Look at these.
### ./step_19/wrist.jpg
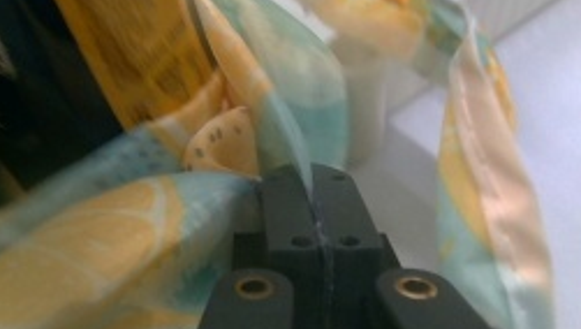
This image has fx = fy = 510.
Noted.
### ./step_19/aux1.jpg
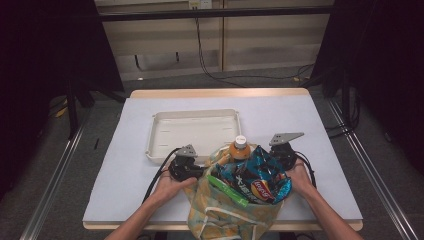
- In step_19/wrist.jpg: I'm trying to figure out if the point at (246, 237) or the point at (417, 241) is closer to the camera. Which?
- the point at (246, 237)
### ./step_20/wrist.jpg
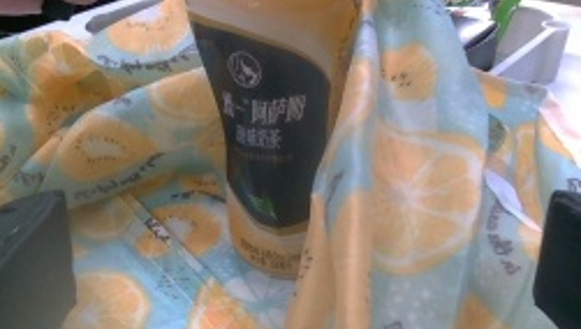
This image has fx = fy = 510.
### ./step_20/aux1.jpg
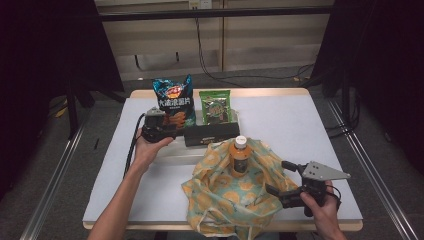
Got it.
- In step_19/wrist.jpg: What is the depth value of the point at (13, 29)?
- 6.8 cm
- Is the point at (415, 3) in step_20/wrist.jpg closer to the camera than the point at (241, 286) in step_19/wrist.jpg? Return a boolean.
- false
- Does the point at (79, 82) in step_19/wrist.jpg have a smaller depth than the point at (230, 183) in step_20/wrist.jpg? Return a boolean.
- true
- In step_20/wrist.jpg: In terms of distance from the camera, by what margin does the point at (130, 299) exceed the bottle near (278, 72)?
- 4.7 cm
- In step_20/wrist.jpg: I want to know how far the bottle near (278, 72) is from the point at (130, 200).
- 13.0 cm
